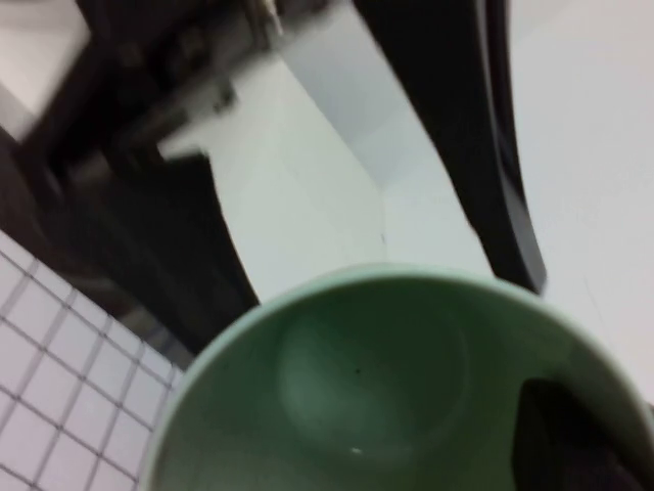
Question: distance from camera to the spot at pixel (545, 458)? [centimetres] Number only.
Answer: 9.2

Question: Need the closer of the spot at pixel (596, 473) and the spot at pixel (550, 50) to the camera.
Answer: spot at pixel (596, 473)

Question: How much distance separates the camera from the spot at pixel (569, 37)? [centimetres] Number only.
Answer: 103.8

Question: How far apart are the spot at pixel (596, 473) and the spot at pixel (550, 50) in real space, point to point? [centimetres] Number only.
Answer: 109.5

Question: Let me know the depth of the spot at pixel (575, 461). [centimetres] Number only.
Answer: 8.4

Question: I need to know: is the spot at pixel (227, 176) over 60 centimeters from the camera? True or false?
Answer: true

